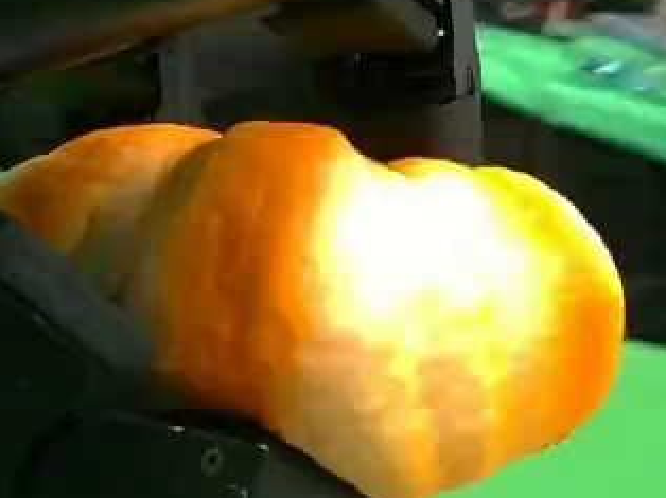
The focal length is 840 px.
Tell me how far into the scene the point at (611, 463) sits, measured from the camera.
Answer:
approx. 36.2 centimeters
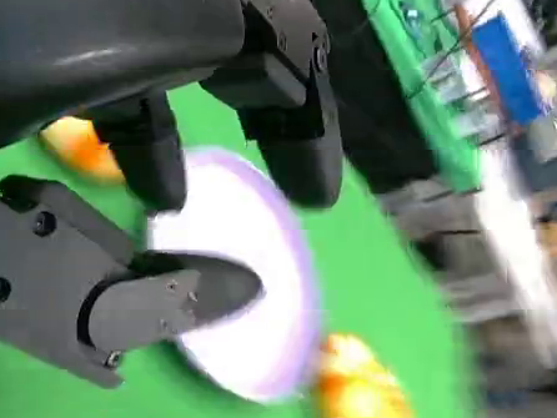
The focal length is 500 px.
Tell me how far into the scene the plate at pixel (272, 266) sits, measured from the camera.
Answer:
approx. 45.0 centimeters
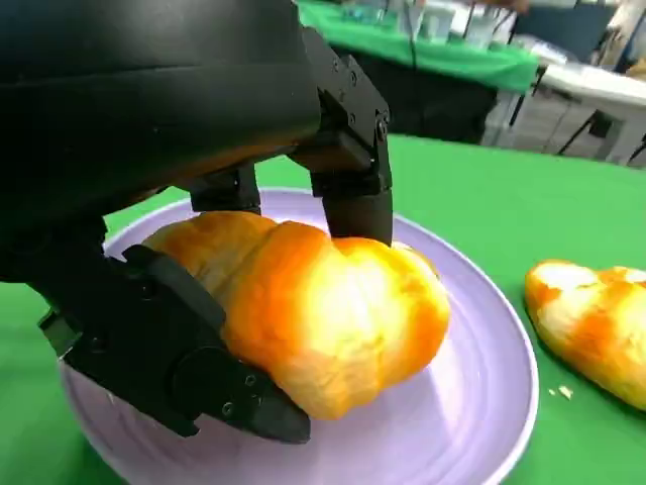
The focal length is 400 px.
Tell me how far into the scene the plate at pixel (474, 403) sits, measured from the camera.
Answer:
approx. 16.3 centimeters
